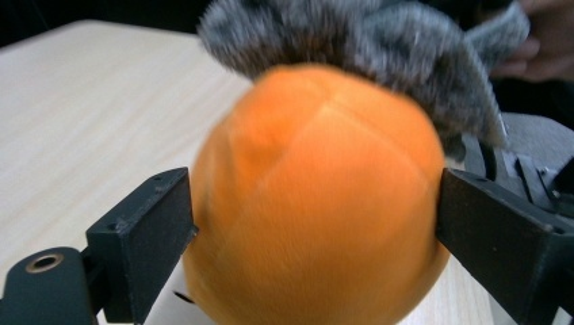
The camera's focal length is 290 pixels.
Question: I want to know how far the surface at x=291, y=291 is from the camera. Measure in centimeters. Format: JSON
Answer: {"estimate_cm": 8.1}

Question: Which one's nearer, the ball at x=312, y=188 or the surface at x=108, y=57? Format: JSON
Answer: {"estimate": "ball at x=312, y=188"}

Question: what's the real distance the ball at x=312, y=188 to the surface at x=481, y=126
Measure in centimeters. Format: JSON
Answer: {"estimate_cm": 8.5}

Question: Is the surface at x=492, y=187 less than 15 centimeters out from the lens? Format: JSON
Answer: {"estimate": true}

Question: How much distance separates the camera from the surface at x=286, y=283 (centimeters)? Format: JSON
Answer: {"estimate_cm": 8.0}

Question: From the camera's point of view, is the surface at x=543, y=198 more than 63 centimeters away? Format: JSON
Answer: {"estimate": true}

